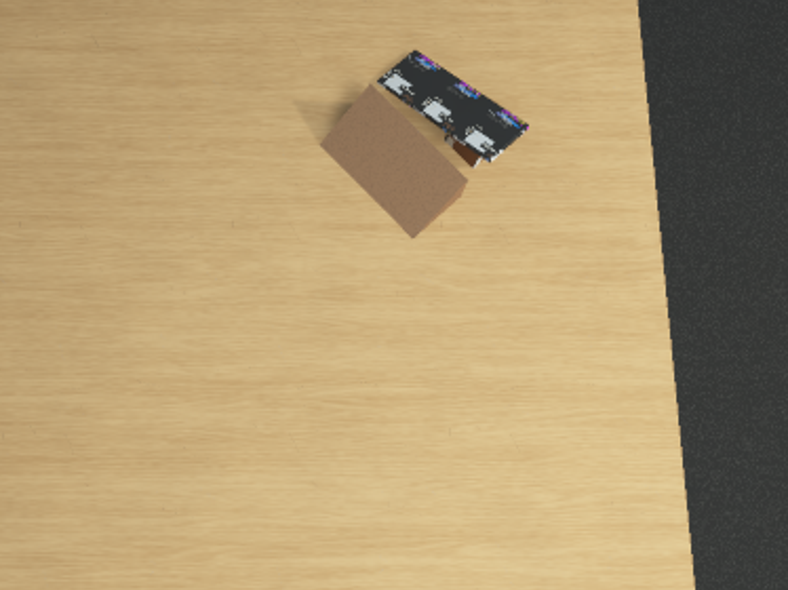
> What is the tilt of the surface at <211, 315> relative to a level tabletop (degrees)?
0°
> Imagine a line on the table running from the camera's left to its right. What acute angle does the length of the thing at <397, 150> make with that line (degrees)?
46°
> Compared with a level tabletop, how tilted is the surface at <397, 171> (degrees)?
30°
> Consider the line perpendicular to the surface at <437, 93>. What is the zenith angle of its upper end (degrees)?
18°
